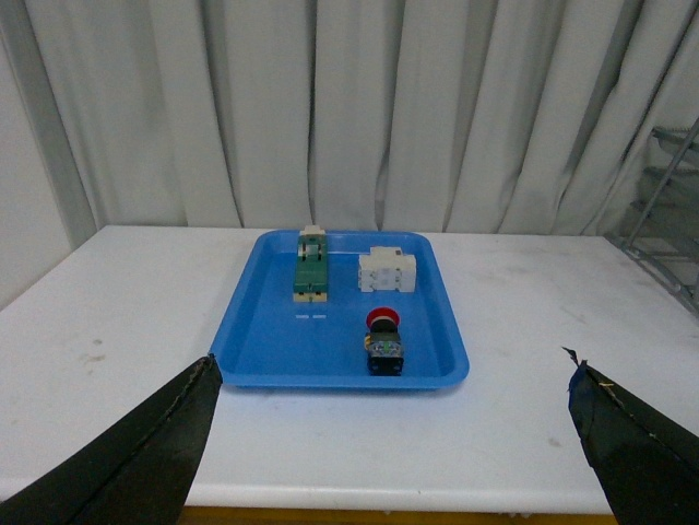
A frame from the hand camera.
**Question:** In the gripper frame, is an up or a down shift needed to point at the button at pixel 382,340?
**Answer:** down

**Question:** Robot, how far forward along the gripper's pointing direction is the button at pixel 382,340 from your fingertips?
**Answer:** 11.3 inches

